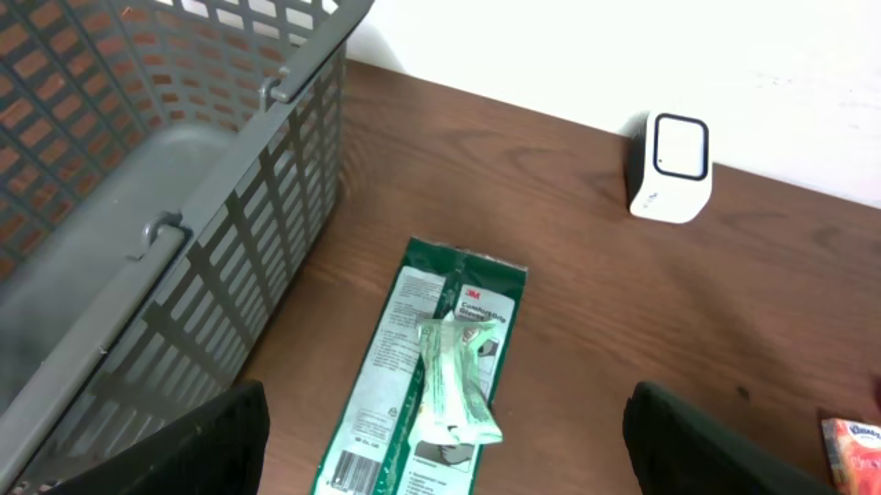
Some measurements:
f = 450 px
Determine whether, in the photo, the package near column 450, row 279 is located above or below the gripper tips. above
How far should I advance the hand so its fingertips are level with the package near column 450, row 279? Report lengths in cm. 36.2
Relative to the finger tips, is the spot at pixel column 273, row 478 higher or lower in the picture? lower
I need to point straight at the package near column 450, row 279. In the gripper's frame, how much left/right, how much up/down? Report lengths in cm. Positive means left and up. -0.8, -17.9
